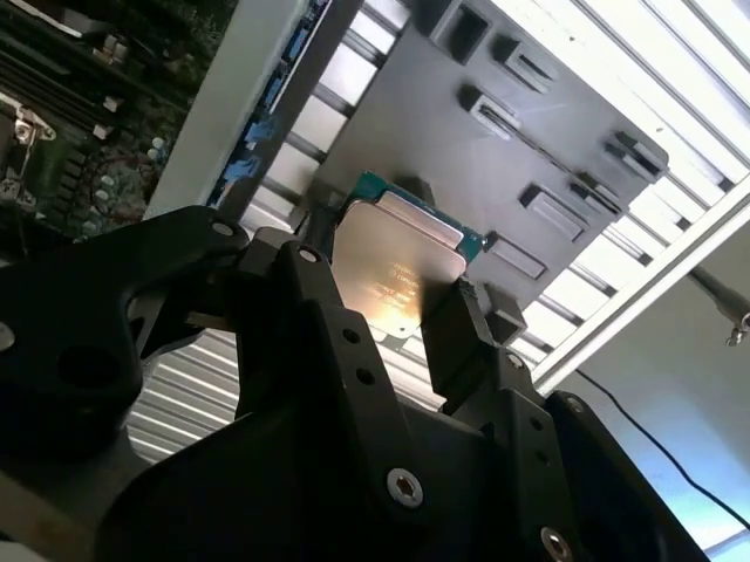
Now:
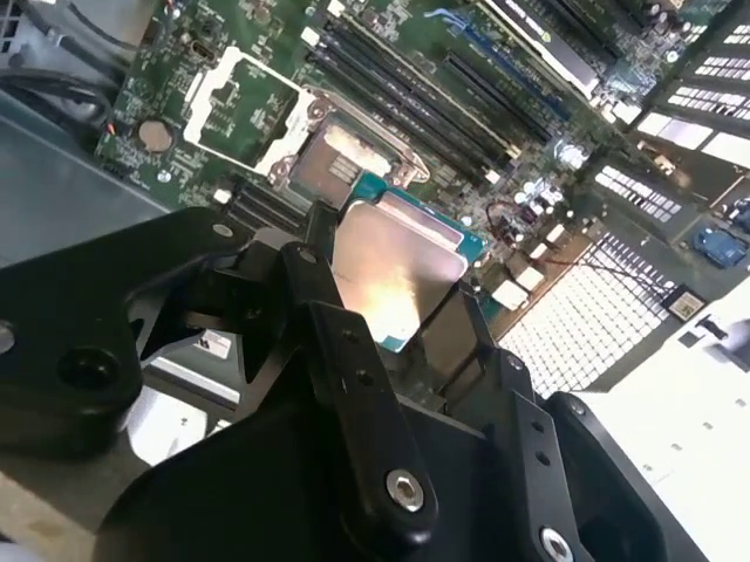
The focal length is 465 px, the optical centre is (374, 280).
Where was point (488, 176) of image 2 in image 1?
[94, 131]
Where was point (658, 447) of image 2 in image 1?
hidden
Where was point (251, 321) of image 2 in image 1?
on the gripper
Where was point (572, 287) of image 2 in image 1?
hidden
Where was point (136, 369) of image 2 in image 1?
on the gripper
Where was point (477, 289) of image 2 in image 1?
hidden
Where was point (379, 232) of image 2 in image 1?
moved
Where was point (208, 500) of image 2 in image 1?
on the gripper
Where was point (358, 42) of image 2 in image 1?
out of view
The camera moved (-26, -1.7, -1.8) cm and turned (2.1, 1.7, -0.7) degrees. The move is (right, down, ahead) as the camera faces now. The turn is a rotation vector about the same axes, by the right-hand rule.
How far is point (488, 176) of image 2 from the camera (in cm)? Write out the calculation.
Same point in image 1: (94, 131)
Lens distortion: small
With the camera's turn undone = (94, 131) rotated by (-2.1, -1.7, 0.7) degrees = (80, 144)
Disparity in x = 80 - 488 = -408 px
Pixels from centre = 80 - 374 = -294 px
Depth = (focal length * move right - pixels from centre * move ahead) / disparity = (465 * (-26) - (-294) * (-1.8)) / (-408) = (-12090 - 529.2) / (-408) = -12619.2 / (-408) = 30.9 cm
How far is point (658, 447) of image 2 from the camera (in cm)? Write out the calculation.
Same point in image 1: hidden, so can't triangulate
Estimated depth: about 51.3 cm
